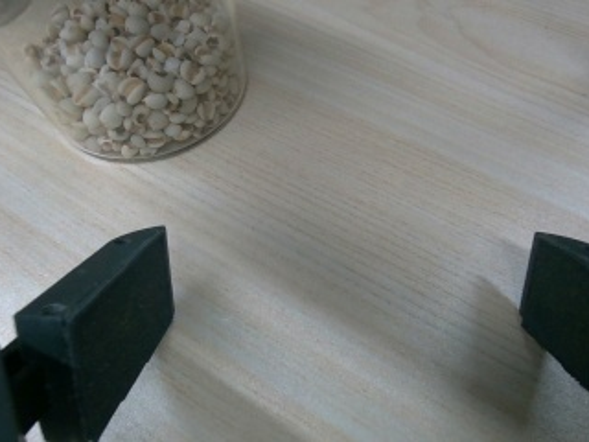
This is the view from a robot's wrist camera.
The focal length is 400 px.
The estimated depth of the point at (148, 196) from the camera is 12 cm.
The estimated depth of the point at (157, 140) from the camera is 11 cm.
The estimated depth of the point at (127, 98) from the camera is 10 cm.
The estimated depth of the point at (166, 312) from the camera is 8 cm.
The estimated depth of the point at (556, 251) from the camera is 8 cm.
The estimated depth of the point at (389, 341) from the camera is 10 cm.
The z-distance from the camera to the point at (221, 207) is 11 cm.
